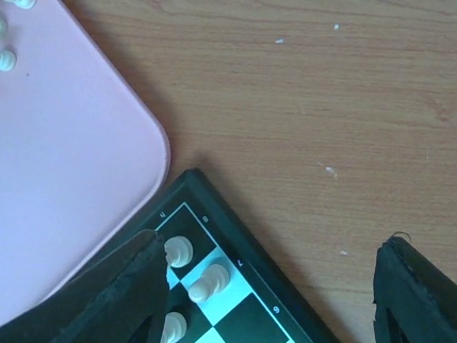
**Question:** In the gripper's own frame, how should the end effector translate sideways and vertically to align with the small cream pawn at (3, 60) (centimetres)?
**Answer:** left: 20.4 cm; down: 2.8 cm

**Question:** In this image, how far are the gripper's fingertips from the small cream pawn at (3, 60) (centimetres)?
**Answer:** about 30.0 cm

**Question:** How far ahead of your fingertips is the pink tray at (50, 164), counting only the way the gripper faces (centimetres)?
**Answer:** about 17.4 cm

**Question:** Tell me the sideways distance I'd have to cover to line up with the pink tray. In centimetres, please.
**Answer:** left: 16.0 cm

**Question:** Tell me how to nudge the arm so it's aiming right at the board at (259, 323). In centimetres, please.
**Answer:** left: 0.8 cm; down: 13.3 cm

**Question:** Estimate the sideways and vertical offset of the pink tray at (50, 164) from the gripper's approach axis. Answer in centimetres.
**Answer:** left: 16.0 cm; down: 9.1 cm

